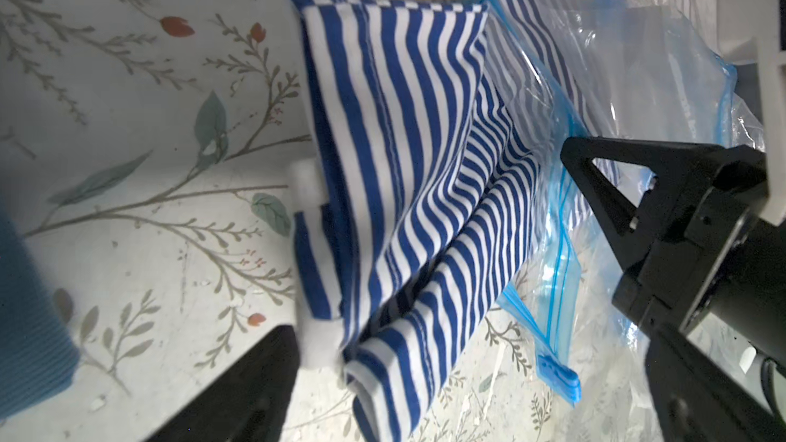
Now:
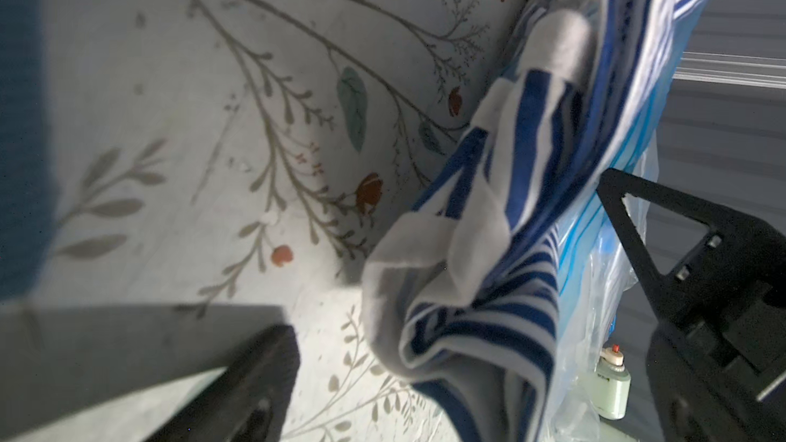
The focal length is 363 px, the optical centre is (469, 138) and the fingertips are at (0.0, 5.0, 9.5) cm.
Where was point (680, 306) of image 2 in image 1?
[637, 256]
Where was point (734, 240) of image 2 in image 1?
[671, 178]
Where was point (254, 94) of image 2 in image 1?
[194, 244]
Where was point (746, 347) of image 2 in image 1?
[655, 287]
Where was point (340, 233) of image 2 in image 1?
[297, 292]
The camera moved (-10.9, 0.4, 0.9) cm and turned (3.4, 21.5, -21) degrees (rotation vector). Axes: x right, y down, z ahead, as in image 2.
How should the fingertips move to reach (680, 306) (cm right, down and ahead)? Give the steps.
Match in image 1: (637, 256)
Lens distortion: small
With the camera's turn undone = (637, 256) rotated by (-3.4, -21.5, 21) degrees = (442, 297)
Shift in x = 442 - 680 = -238 px
Pixels from centre = 442 - 469 = -27 px
Depth = (focal length · move right - pixels from centre · move ahead) / shift = (363 · (-10.9) - (-27) · 0.9) / (-238) = (-3956.7 - (-24.3)) / (-238) = -3932.4 / (-238) = 16.5 cm
Right of the camera ≈ 9.6 cm
Down from the camera ≈ 7.2 cm
Offset = (right, down, depth) - fingertips = (9.6, 7.2, 16.5) - (0.0, 5.0, 9.5) = (9.6, 2.2, 7.0) cm
Between the fingers? no
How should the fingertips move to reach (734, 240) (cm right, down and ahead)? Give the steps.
Match in image 1: (671, 178)
Lens distortion: small
With the camera's turn undone = (671, 178) rotated by (-3.4, -21.5, 21) degrees = (494, 234)
Shift in x = 494 - 734 = -240 px
Pixels from centre = 494 - 469 = 25 px
Depth = (focal length · move right - pixels from centre · move ahead) / shift = (363 · (-10.9) - 25 · 0.9) / (-240) = (-3956.7 - 22.5) / (-240) = -3979.2 / (-240) = 16.6 cm
Right of the camera ≈ 12.2 cm
Down from the camera ≈ 4.4 cm
Offset = (right, down, depth) - fingertips = (12.2, 4.4, 16.6) - (0.0, 5.0, 9.5) = (12.2, -0.6, 7.1) cm
Between the fingers? no
